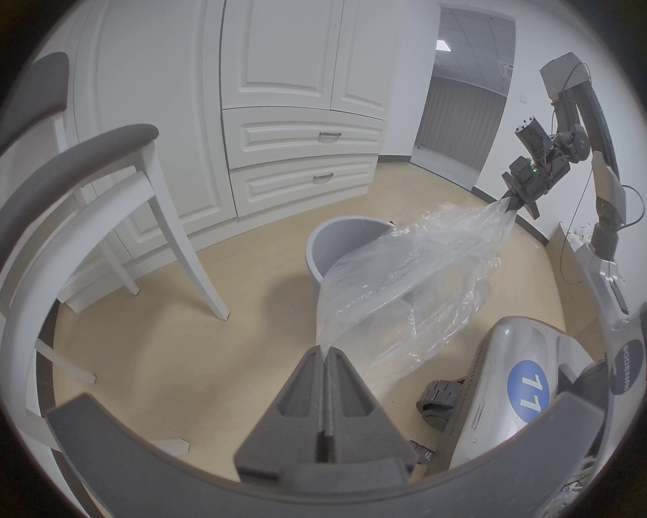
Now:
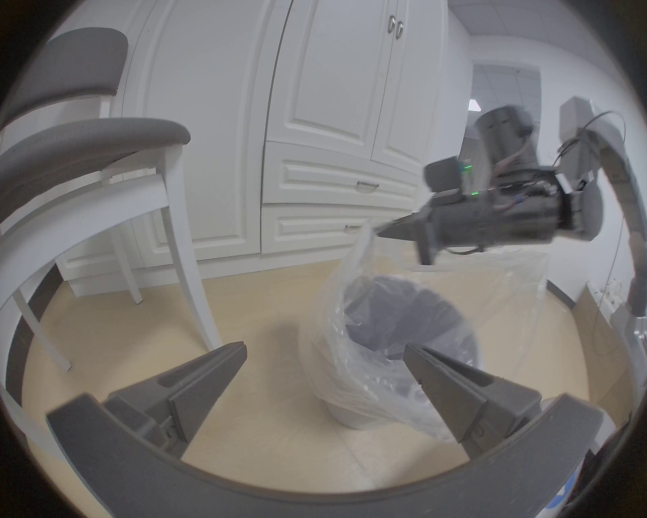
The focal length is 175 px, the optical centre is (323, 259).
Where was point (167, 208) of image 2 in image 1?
[154, 198]
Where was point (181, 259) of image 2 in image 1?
[175, 236]
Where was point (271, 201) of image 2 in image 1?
[238, 165]
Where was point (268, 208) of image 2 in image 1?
[236, 173]
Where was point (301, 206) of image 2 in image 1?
[267, 165]
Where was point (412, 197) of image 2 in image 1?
[377, 141]
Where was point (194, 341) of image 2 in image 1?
[199, 310]
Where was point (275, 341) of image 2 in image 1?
[267, 291]
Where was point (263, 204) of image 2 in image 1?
[230, 171]
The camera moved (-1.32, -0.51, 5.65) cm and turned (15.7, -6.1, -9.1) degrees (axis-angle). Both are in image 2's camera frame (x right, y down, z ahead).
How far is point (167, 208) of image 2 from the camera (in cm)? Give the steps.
In image 1: (154, 198)
Lens distortion: too large to triangulate
Depth ≈ 15.7 cm
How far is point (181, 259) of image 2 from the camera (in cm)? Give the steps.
In image 1: (175, 236)
Lens distortion: too large to triangulate
Depth ≈ 19.1 cm
